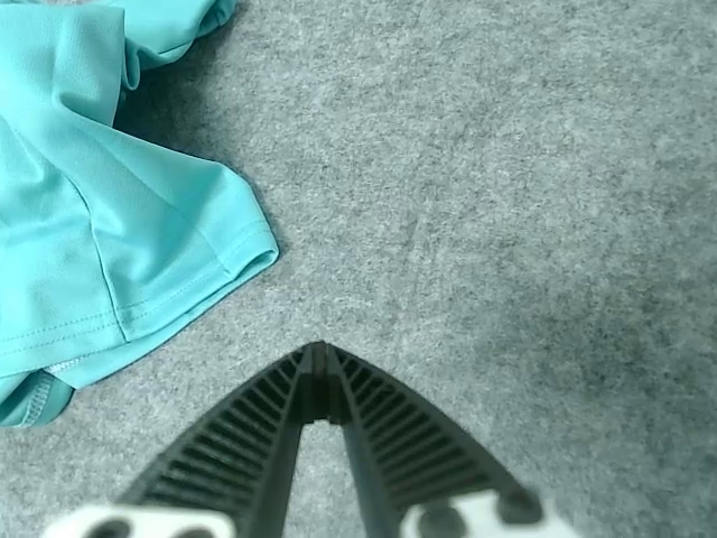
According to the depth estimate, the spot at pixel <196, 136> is 27.6 centimeters from the camera.
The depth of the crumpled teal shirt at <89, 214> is 24.2 centimeters.
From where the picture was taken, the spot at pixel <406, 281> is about 22.9 centimeters away.
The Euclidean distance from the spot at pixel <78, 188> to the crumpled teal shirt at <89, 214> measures 2.0 centimeters.
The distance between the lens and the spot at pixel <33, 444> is 25.9 centimeters.
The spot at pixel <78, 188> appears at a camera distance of 22.6 centimeters.
